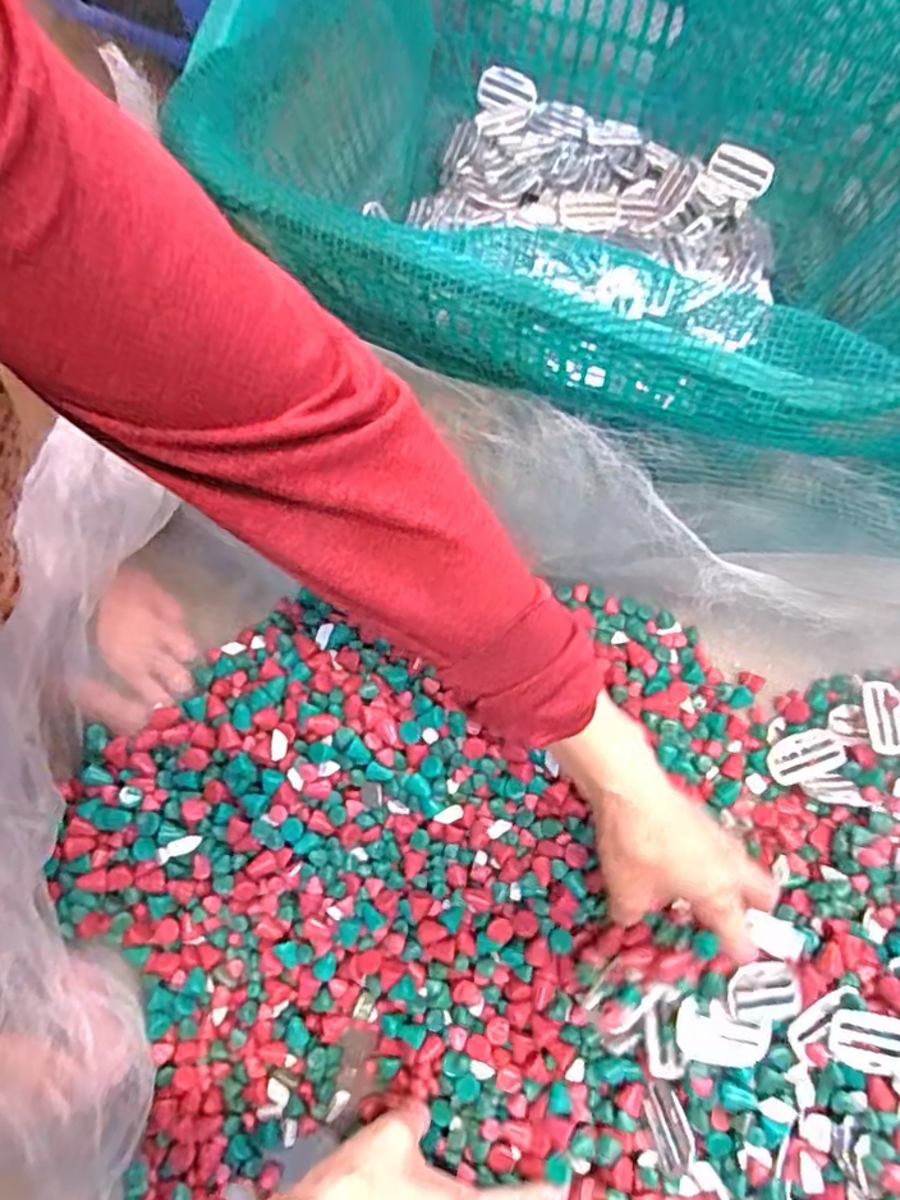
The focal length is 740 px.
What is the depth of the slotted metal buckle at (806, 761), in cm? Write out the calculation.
Edge pixels: (766, 758), (846, 758)
Real span: about 5.0 cm
Apparent span = 846 - 766 = 80 px
Distance from the camera = focal length * real span / apparent span = 740 * 5.0 / 80 = 46.2 cm
